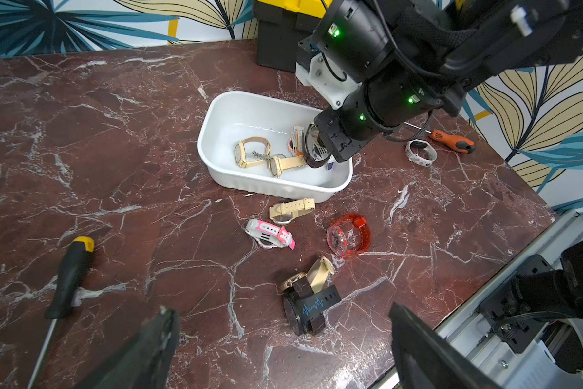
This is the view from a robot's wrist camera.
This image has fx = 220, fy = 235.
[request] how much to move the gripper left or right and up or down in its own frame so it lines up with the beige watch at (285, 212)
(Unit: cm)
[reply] Go 0.3 cm right and 9.3 cm down.
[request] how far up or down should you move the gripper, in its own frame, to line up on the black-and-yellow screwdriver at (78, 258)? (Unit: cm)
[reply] Shift 10.0 cm down.
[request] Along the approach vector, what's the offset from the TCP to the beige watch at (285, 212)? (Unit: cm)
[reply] Close to 22.8 cm.
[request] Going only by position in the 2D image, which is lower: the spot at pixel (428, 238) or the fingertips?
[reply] The fingertips are lower in the 2D image.
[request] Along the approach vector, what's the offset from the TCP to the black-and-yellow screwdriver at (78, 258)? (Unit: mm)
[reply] It's 141 mm.
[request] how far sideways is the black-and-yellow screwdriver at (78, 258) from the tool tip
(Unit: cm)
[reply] About 24.9 cm left, I think.
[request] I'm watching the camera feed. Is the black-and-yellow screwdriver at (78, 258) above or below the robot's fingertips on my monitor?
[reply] The black-and-yellow screwdriver at (78, 258) appears above the robot's fingertips in the image.
